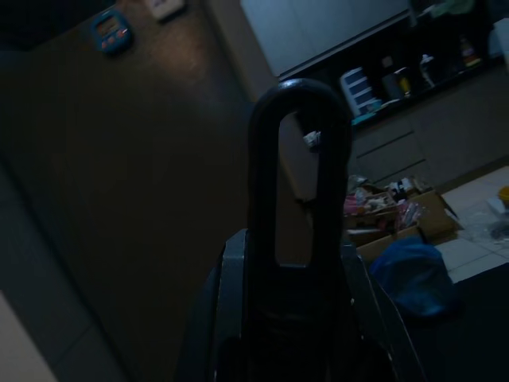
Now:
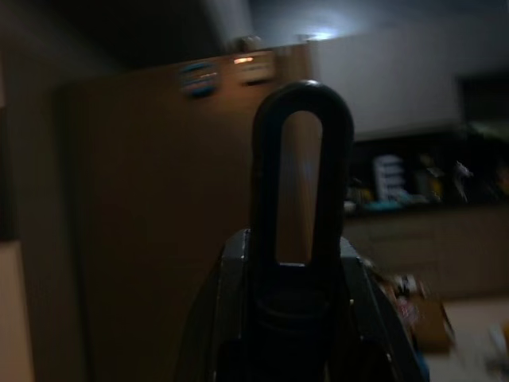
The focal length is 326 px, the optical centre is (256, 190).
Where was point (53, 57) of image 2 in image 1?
out of view
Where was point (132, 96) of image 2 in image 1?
[51, 74]
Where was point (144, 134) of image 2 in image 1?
[80, 110]
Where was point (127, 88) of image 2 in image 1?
[43, 66]
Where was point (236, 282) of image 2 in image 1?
on the gripper
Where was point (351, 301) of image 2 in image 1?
on the gripper
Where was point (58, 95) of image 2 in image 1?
out of view
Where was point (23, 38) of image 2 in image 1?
out of view
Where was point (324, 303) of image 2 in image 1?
on the gripper
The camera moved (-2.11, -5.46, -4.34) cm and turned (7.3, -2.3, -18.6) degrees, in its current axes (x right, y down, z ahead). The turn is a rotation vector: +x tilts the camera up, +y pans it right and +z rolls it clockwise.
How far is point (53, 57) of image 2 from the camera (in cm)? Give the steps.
Same point in image 1: out of view, so can't triangulate
Depth ≈ 83.8 cm
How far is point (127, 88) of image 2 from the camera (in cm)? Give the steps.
Same point in image 1: (43, 66)
Lens distortion: small
Corrected for the turn = (43, 66) rotated by (-7.3, 2.3, 18.6) degrees = (111, 59)
Disparity in y = 59 - 88 = -29 px
Pixels from centre = 59 - 190 = -131 px
Depth = (focal length · move down - pixels from centre · move ahead) / disparity = (326 · (-5.46) - (-131) · (-4.34)) / (-29) = (-1779.96 - 568.54) / (-29) = -2348.5 / (-29) = 81.0 cm
